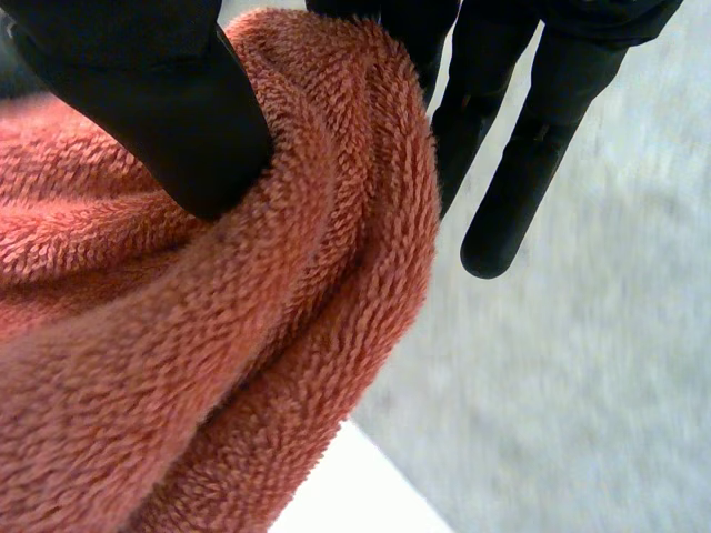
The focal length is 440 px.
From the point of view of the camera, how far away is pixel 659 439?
579 mm

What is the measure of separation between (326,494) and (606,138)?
2.036 ft

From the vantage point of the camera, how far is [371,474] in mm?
651

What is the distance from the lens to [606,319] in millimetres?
612

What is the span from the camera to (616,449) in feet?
1.957

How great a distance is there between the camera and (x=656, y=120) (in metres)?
0.604

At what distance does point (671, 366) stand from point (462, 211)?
1.162 ft

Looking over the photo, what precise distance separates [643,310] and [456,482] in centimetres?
37.2

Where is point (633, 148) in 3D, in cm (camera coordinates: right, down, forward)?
(39.8, -16.2, 61.2)

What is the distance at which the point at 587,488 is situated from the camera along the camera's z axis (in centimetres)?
60.7

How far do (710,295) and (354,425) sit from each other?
0.545 m

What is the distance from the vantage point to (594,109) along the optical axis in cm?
63.2

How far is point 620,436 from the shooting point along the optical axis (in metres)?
0.596

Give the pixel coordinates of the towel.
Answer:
(223, 368)

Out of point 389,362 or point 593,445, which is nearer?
point 593,445

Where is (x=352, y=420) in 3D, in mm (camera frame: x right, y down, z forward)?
(2, 267, 742)
